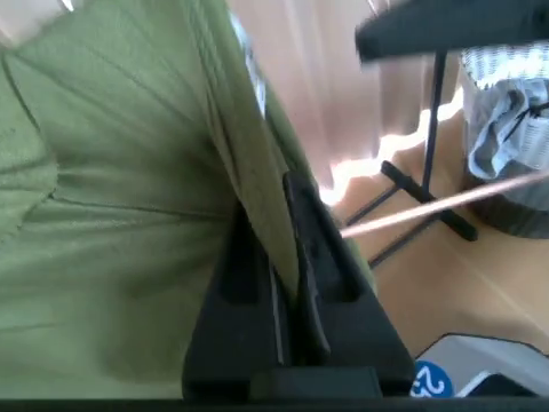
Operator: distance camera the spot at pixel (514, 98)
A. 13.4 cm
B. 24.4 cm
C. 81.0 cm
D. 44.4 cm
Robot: C
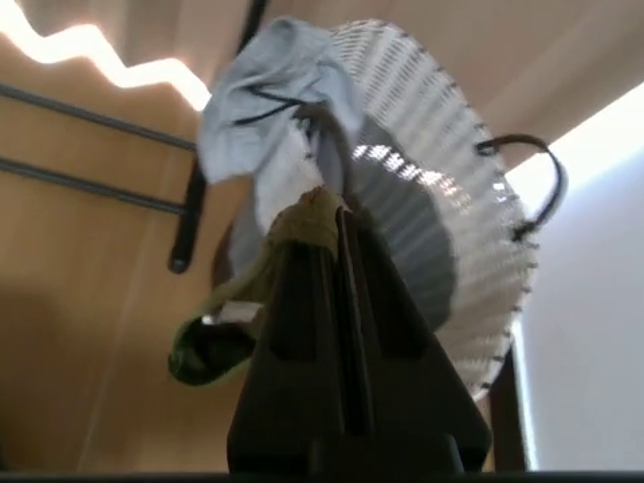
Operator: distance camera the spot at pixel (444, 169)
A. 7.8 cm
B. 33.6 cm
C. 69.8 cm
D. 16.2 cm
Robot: C
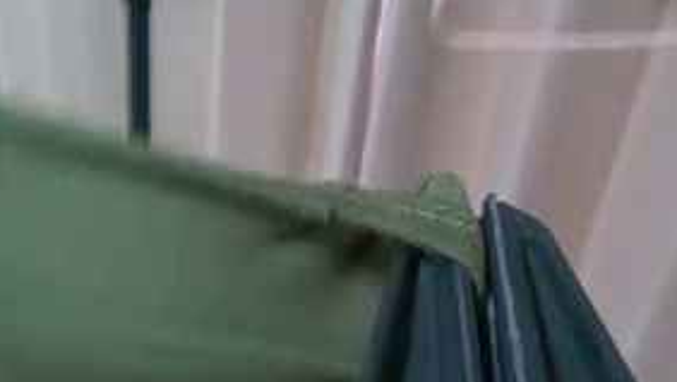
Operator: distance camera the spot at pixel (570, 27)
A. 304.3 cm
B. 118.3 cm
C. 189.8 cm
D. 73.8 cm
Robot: D
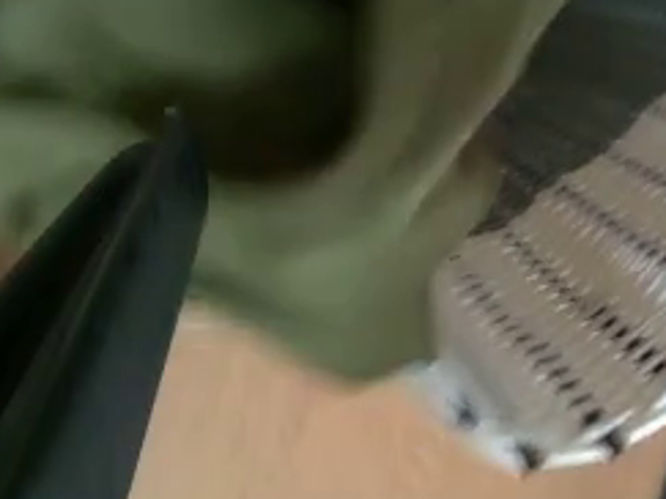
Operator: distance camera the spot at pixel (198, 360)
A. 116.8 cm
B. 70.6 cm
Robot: B
